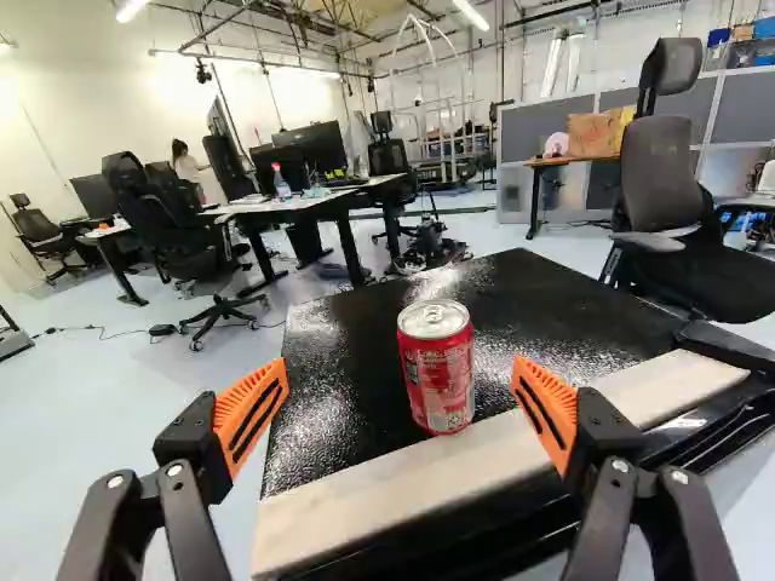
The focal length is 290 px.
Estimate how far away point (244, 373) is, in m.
1.653
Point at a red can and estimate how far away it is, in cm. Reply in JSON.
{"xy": [434, 327], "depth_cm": 20.7}
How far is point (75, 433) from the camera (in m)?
1.430
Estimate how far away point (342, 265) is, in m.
3.018
